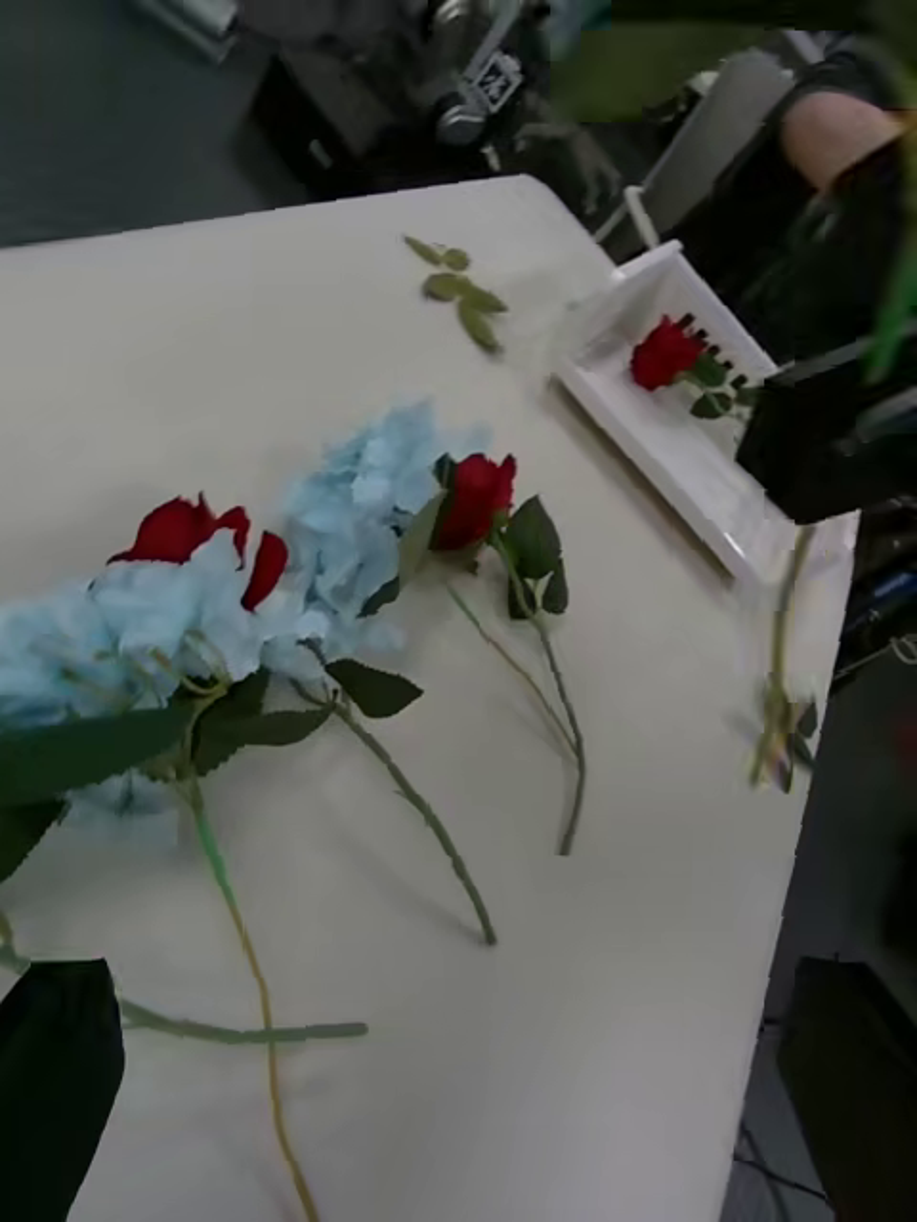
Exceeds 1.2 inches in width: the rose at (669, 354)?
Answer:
Yes.
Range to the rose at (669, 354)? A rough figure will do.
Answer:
33 inches.
